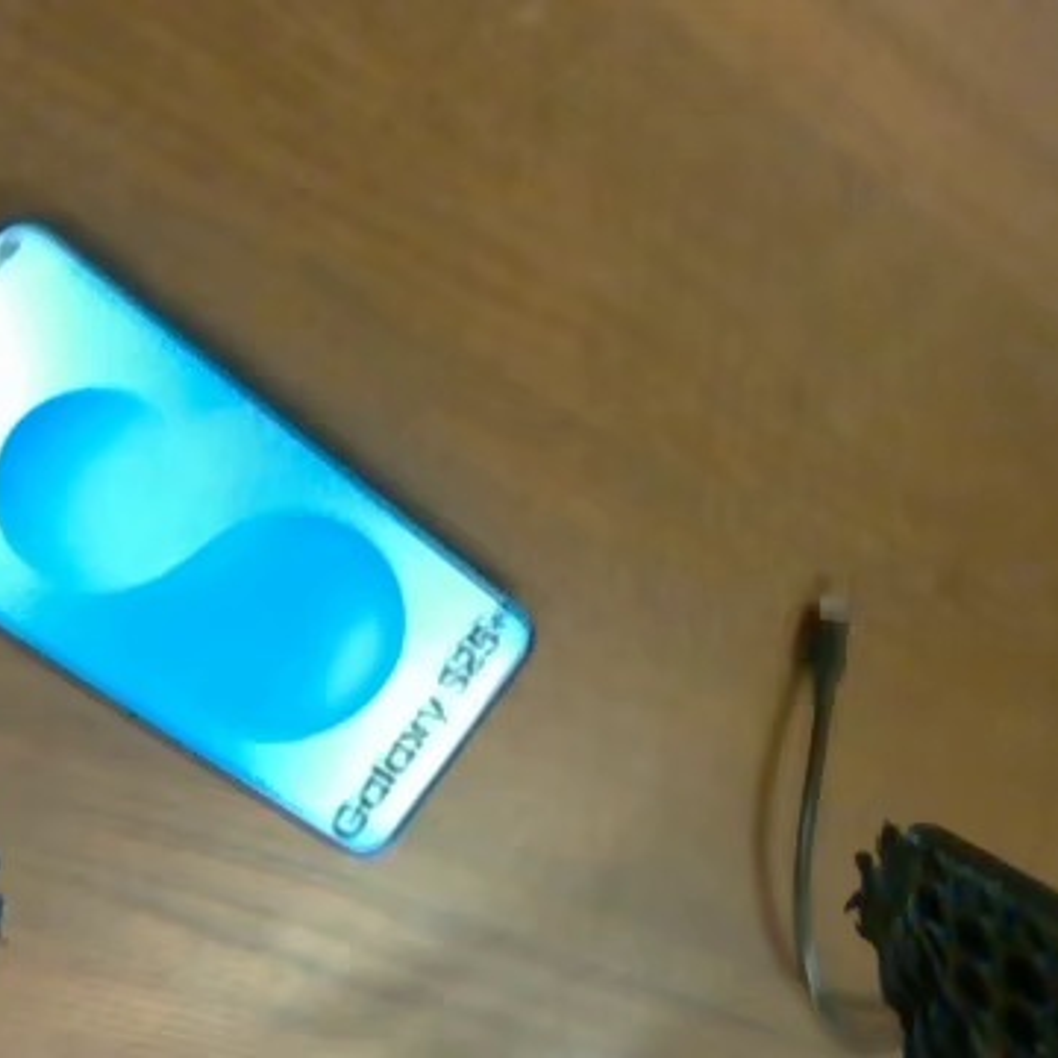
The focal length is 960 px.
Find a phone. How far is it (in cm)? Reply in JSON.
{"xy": [48, 459], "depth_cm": 21.0}
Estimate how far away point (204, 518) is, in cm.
22.2
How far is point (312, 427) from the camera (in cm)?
23.7
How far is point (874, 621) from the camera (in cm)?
30.6
